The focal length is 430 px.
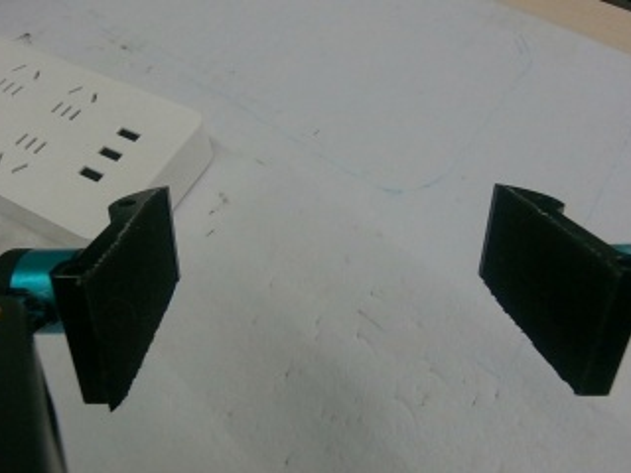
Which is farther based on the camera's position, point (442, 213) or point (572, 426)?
point (442, 213)

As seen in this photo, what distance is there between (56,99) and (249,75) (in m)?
0.12

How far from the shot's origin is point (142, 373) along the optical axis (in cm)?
18.0

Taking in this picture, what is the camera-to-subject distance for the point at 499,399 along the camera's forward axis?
0.18 m

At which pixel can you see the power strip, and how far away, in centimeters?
(26, 119), 21.3 centimeters

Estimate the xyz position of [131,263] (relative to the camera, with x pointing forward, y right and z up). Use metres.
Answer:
(0.086, -0.038, -0.006)

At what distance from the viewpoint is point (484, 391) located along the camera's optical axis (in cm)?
18.2

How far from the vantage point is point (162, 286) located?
0.332ft

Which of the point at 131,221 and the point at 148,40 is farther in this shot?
the point at 148,40

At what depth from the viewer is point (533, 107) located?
26.8cm

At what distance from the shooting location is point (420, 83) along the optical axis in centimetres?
27.6

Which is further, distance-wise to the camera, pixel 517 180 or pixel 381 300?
pixel 517 180

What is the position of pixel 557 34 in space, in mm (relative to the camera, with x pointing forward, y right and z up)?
(303, 167, 140)

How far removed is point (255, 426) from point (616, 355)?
0.432 feet

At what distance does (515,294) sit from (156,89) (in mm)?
247

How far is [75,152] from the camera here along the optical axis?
20.3 centimetres

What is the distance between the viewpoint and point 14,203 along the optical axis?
0.619 feet

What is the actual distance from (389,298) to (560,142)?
0.15m
